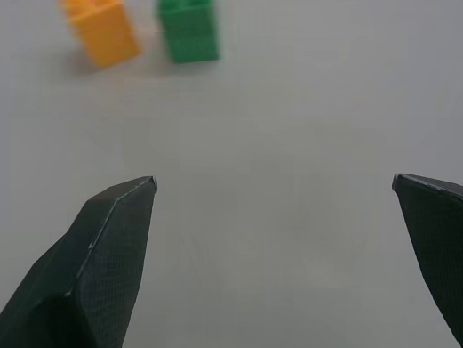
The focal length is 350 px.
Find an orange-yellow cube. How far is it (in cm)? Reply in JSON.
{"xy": [91, 2], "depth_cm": 21.0}
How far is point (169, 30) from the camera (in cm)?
20.4
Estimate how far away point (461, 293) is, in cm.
7.1
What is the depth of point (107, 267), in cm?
6.6
